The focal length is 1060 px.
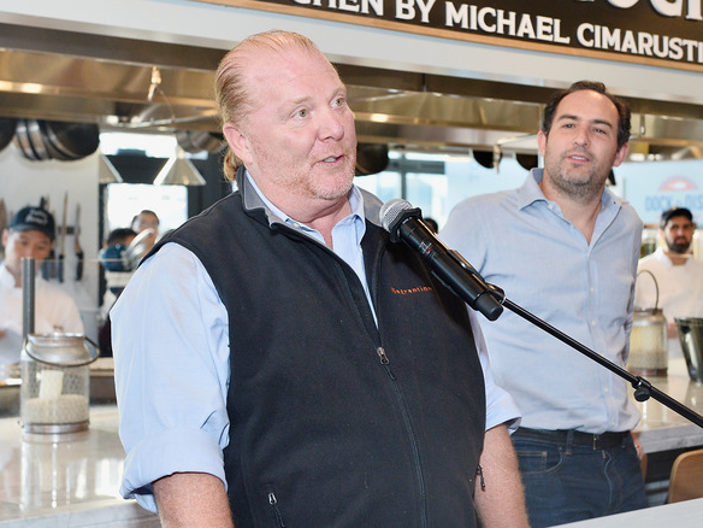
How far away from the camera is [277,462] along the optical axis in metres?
1.32

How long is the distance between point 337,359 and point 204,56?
1850 millimetres

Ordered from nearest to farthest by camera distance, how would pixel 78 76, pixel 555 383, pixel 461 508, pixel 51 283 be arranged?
pixel 461 508, pixel 555 383, pixel 78 76, pixel 51 283

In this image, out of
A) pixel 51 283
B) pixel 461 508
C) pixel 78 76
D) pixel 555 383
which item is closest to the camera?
pixel 461 508

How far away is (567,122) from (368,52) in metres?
0.50

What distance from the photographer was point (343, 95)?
1484 millimetres

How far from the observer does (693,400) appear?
11.1 ft

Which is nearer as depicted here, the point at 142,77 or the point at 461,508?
the point at 461,508

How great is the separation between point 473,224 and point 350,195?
879mm

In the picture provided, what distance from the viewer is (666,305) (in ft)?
19.1

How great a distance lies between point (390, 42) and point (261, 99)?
3.83 feet

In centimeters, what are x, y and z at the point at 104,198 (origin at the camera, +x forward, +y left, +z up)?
(869, 201, 53)

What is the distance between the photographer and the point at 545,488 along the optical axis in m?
2.26

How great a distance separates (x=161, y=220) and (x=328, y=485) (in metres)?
8.02

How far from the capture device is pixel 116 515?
2046 millimetres

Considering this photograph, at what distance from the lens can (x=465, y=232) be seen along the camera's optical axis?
240 cm

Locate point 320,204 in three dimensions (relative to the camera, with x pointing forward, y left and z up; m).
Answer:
(1.46, 0.04, 0.08)

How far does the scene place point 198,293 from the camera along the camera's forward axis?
1.34m

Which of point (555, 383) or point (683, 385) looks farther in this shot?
point (683, 385)

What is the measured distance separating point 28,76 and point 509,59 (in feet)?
4.89

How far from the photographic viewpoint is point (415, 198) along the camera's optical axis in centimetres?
1165

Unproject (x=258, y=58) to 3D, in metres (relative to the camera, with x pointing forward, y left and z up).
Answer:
(1.45, 0.13, 0.28)

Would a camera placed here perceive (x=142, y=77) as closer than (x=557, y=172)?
No
